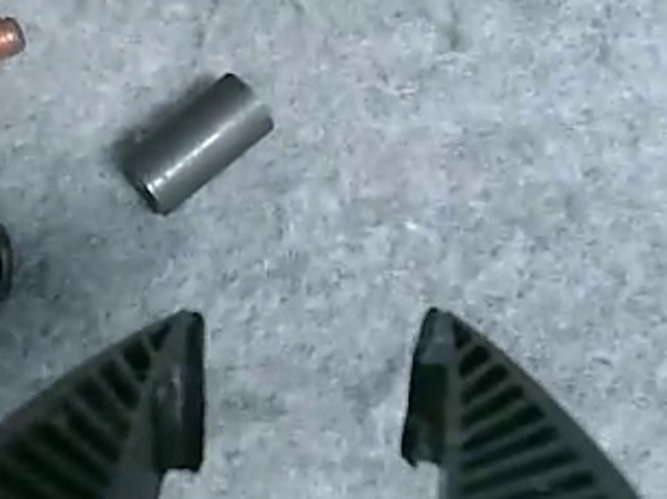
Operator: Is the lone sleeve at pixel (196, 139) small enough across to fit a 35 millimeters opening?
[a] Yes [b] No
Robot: [a] Yes
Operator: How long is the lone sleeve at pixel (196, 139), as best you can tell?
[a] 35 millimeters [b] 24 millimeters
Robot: [a] 35 millimeters
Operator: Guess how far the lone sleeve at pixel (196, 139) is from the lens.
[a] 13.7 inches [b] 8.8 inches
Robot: [b] 8.8 inches
